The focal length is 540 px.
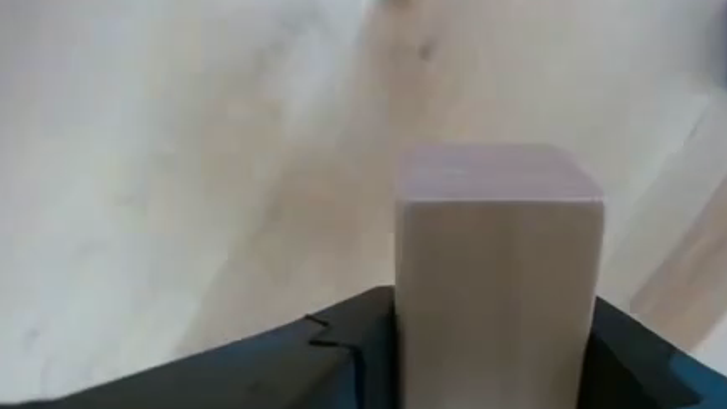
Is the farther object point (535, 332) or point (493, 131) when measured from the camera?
point (493, 131)

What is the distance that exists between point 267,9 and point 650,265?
0.122m

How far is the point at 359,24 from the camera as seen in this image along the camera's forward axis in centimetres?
13.5

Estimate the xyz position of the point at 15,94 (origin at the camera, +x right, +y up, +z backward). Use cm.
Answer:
(-8.5, 2.7, -14.4)

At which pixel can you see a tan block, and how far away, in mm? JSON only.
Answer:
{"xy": [498, 314], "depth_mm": 79}

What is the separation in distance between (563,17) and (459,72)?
2.9 centimetres

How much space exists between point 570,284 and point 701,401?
0.023 meters

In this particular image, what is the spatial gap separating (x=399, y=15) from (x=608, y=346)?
9.3cm

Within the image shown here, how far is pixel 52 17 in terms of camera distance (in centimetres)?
13.9

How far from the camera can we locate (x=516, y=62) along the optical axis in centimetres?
13.4

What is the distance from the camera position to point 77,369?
0.161 metres

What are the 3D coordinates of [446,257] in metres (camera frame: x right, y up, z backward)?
(0.012, -0.008, -0.077)

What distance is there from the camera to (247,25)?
0.137 m

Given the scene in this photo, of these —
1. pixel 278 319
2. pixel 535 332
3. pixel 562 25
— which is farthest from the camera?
pixel 278 319

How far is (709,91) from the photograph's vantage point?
133 mm

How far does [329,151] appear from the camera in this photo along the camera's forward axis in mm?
142

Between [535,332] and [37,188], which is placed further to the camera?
[37,188]

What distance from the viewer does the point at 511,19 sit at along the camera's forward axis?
0.434 ft
